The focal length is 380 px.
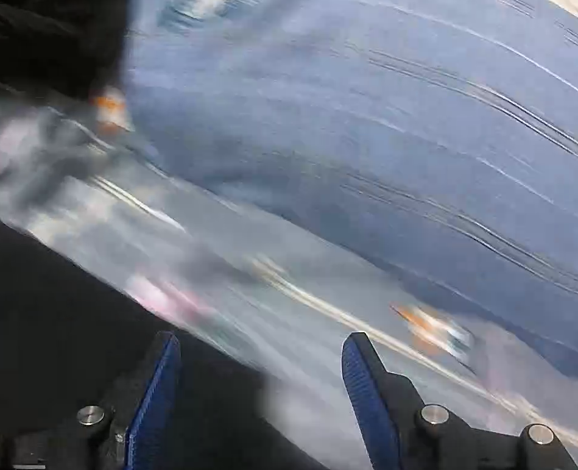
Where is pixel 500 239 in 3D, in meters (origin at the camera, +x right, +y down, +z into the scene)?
(0.246, 0.005, 0.387)

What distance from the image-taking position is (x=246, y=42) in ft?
1.394

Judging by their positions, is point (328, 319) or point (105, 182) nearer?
point (328, 319)

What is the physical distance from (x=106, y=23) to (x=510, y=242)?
586mm

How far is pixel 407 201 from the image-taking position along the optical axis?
408 mm

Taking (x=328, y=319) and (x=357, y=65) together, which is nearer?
(x=328, y=319)

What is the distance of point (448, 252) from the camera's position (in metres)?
0.408

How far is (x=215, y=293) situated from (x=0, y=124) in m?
0.302

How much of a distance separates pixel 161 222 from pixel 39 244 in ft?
0.355

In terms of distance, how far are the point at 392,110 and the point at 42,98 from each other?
16.30 inches

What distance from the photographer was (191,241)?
30.3 cm

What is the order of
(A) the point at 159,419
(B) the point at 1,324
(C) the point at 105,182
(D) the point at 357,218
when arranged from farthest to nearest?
(D) the point at 357,218, (C) the point at 105,182, (B) the point at 1,324, (A) the point at 159,419

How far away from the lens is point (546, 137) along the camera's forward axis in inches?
14.16

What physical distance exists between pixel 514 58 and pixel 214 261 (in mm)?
413

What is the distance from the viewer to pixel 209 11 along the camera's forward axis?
43.0cm

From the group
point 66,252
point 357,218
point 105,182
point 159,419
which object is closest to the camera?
point 159,419

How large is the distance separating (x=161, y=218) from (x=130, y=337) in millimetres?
140

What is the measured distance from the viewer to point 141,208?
322mm

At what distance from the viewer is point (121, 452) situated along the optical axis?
6.0cm

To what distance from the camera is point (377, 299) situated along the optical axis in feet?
1.043

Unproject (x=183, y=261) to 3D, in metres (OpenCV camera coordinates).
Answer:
(-0.080, 0.020, 0.278)

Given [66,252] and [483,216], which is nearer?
[66,252]

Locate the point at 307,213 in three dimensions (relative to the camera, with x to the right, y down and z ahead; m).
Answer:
(0.022, -0.025, 0.445)
